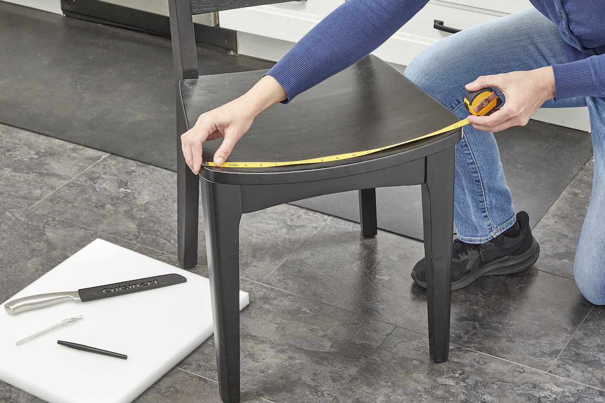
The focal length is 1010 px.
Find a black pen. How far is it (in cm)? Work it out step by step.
Location: (91, 349)
Opposite edges: (57, 341), (127, 357)
Apparent size = sqrt((127 - 57)**2 + (357 - 341)**2) = 72 px
True size ~ 12.7 cm
Depth = focal length * true size / apparent size = 1010 * 12.7 / 72 = 178.2 cm
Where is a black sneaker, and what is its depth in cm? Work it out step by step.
Location: (489, 257)
Opposite edges: (414, 280), (536, 242)
Apparent size = sqrt((536 - 414)**2 + (280 - 242)**2) = 128 px
True size ~ 25.3 cm
Depth = focal length * true size / apparent size = 1010 * 25.3 / 128 = 199.6 cm
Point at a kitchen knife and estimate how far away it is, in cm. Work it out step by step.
Location: (93, 293)
Opposite edges: (4, 308), (185, 278)
Apparent size = sqrt((185 - 4)**2 + (308 - 278)**2) = 183 px
True size ~ 34.5 cm
Depth = focal length * true size / apparent size = 1010 * 34.5 / 183 = 190.4 cm
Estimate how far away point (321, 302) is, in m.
1.937
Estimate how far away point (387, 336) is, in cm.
185.2
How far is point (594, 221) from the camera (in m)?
1.872
